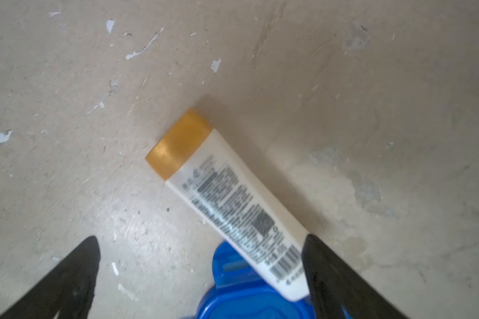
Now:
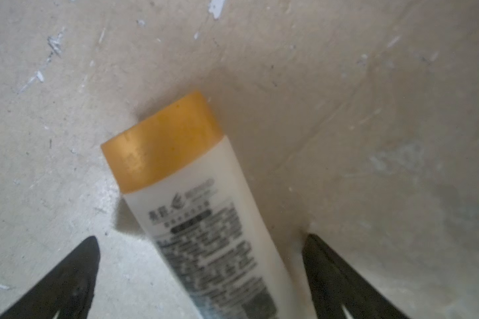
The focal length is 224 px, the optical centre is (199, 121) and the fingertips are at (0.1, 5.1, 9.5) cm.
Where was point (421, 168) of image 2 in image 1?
[337, 161]
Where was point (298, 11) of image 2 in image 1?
[262, 69]
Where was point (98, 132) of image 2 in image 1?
[138, 141]
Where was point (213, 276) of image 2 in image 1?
[229, 210]
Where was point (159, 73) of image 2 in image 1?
[179, 104]
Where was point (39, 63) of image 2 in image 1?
[102, 96]
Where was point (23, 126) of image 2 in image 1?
[86, 137]
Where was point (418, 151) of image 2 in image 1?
[335, 150]
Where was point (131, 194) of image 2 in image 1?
[168, 179]
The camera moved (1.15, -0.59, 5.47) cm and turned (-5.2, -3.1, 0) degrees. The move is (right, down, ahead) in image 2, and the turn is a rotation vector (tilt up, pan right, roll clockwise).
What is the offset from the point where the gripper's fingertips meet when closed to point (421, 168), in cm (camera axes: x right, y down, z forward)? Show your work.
In image 1: (337, 161)
Lens distortion: small
Without the rotation = (337, 161) rotated by (5.2, 3.1, 0) degrees = (352, 141)
Disparity in x = 352 - 421 = -69 px
Pixels from centre = 352 - 199 = 153 px
Depth = (focal length × move right - pixels from centre × move ahead) / disparity = (224 × 1.15 - 153 × 5.47) / (-69) = (257.6 - 836.91) / (-69) = -579.31 / (-69) = 8.4 cm
Right of the camera ≈ 8.3 cm
Down from the camera ≈ 1.6 cm
Offset = (right, down, depth) - fingertips = (8.3, 1.6, 8.4) - (0.1, 5.1, 9.5) = (8.2, -3.5, -1.1) cm
If I closed now, would that point be between the fingertips? no
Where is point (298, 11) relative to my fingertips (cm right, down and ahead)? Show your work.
In image 1: (262, 69)
Lens distortion: small
Without the rotation = (262, 69) rotated by (5.2, 3.1, 0) degrees = (277, 46)
Disparity in y = 46 - 11 = 35 px
Pixels from centre = 46 - 121 = -75 px
Depth = (focal length × move down - pixels from centre × move ahead) / disparity = (224 × (-0.59) - (-75) × 5.47) / 35 = (-132.16 - (-410.25)) / 35 = 278.09 / 35 = 7.9 cm
Right of the camera ≈ 3.5 cm
Down from the camera ≈ -3.7 cm
Offset = (right, down, depth) - fingertips = (3.5, -3.7, 7.9) - (0.1, 5.1, 9.5) = (3.4, -8.8, -1.6) cm
If I closed now, would that point be between the fingertips? no
